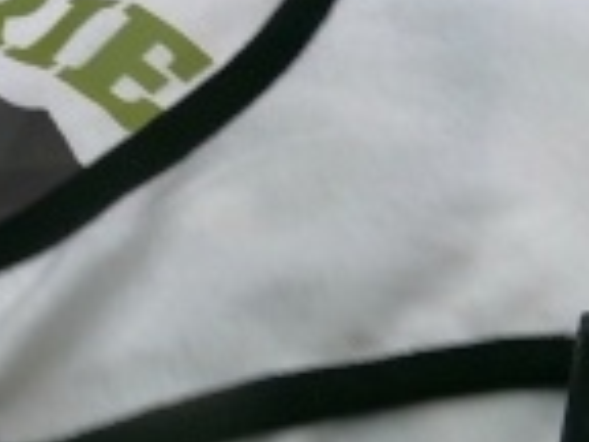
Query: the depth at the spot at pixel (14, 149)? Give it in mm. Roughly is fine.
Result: 159 mm.
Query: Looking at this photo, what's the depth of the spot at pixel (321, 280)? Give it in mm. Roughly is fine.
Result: 150 mm.
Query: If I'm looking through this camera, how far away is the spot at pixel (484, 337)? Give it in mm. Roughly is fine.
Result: 150 mm.
